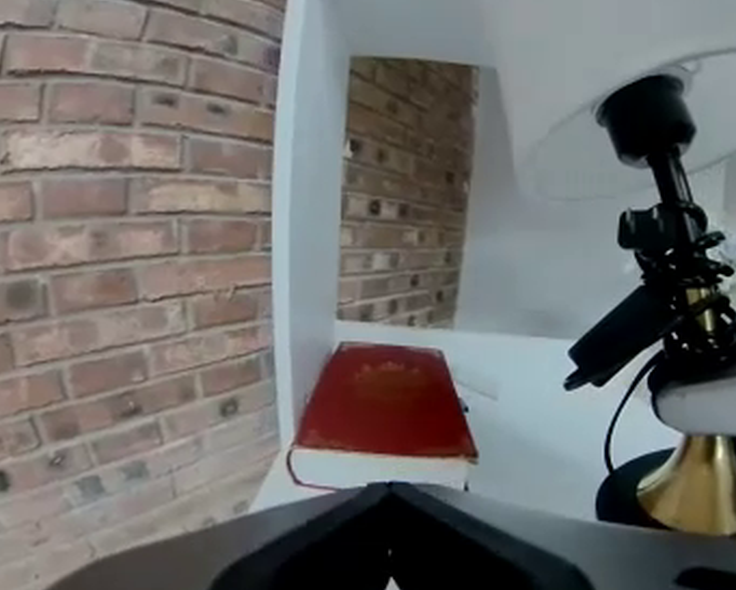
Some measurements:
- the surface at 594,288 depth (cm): 81.8
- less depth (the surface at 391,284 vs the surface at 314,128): surface at 314,128
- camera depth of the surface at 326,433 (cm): 29.0
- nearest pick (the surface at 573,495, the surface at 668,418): surface at 668,418
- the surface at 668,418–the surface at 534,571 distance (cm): 12.6
